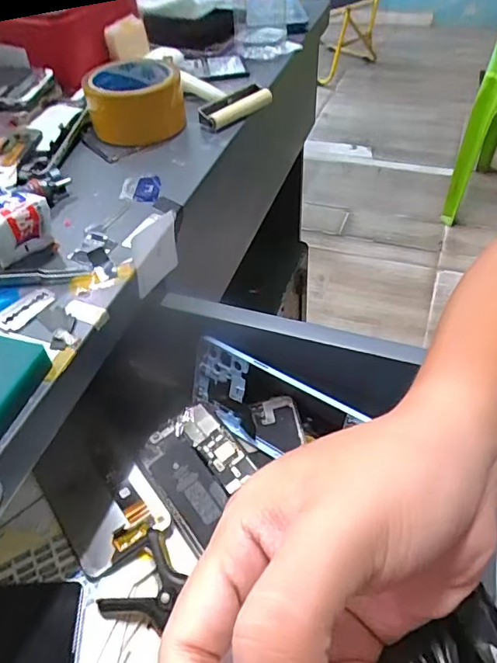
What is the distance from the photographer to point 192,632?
15.7cm

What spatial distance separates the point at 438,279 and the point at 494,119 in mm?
433

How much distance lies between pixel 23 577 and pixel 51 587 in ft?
0.086

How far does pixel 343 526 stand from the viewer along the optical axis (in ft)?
0.454

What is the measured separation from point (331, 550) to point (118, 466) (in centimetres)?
31.7

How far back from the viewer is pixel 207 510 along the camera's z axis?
1.275 ft

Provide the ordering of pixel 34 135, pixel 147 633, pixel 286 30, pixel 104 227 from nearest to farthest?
1. pixel 147 633
2. pixel 104 227
3. pixel 34 135
4. pixel 286 30

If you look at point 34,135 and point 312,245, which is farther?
point 312,245

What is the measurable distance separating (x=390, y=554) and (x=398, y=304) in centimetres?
130.1

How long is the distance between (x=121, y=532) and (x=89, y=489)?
48mm

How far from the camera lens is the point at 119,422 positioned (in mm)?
543

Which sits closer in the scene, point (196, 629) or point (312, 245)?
point (196, 629)

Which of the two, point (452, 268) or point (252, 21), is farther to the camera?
point (452, 268)

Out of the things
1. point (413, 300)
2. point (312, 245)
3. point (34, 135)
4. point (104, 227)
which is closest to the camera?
point (104, 227)

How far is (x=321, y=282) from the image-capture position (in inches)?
57.78

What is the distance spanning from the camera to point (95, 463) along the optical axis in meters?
0.421

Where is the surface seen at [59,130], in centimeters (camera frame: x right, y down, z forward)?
(-18.5, -19.6, 48.9)

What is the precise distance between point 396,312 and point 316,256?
31.2cm

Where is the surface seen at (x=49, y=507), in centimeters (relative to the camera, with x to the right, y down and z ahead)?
(-15.9, 14.1, 39.9)

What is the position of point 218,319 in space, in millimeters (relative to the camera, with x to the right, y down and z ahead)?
(-24, -10, 399)

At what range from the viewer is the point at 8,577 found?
0.361m

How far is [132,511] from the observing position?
39.0cm

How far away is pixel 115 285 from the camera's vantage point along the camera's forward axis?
1.187 feet
